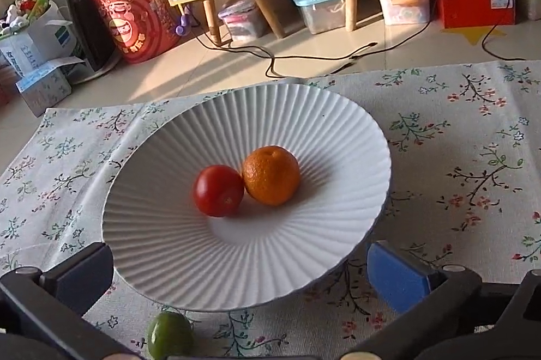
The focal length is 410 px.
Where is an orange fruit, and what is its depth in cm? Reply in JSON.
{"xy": [271, 172], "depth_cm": 27.3}
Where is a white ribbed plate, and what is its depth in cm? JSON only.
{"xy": [184, 258], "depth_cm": 25.9}
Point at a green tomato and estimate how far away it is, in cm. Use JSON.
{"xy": [168, 333], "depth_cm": 22.1}
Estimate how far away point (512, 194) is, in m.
0.23
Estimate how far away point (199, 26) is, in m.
1.33
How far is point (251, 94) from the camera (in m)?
0.35
